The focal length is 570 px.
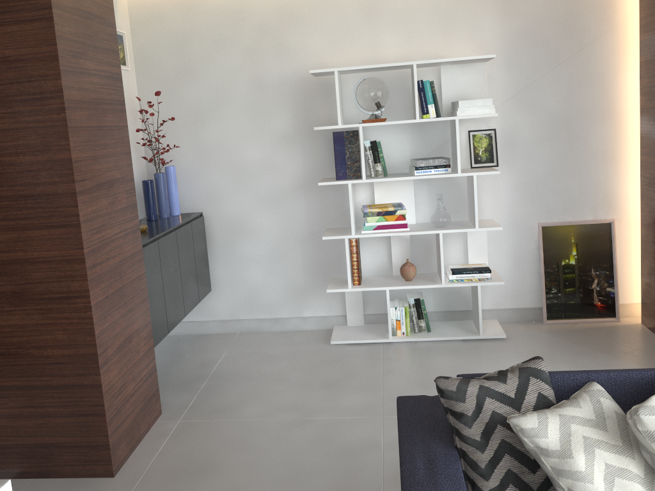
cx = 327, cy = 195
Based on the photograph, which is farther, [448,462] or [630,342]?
[630,342]

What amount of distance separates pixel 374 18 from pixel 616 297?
249 centimetres

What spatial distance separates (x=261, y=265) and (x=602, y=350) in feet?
7.49

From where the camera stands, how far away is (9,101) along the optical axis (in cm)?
231

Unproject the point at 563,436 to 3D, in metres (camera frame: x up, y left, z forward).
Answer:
(-0.67, -0.66, 1.57)

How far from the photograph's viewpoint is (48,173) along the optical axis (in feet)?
7.66

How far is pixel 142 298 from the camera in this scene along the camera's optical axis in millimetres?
2894

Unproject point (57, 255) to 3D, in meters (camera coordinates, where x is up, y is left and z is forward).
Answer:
(-0.25, 1.13, 2.38)

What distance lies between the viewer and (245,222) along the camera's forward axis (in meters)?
4.06

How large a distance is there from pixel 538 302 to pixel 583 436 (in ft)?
8.16

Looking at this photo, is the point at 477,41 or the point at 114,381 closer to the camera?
the point at 114,381

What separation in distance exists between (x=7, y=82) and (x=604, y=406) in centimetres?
247

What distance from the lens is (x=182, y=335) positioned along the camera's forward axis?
13.7 feet

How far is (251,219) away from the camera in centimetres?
405

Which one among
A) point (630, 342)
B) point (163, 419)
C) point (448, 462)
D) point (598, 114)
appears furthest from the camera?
point (598, 114)

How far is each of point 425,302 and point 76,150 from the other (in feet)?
8.47

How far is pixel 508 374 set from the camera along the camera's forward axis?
1751 mm

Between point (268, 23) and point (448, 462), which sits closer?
point (448, 462)

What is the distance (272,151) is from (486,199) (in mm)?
1516

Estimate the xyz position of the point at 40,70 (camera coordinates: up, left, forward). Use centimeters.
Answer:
(50, 116, 228)

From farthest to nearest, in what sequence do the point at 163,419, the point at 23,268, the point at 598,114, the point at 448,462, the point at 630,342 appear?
the point at 598,114
the point at 630,342
the point at 163,419
the point at 23,268
the point at 448,462

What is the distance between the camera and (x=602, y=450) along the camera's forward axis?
1.55 meters

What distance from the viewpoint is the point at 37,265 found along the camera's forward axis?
2.39 metres
